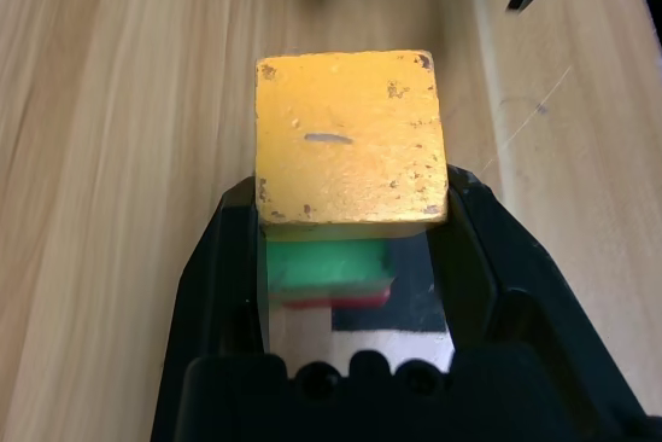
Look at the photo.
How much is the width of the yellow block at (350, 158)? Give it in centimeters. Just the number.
4.3

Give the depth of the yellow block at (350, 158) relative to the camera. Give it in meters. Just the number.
0.111

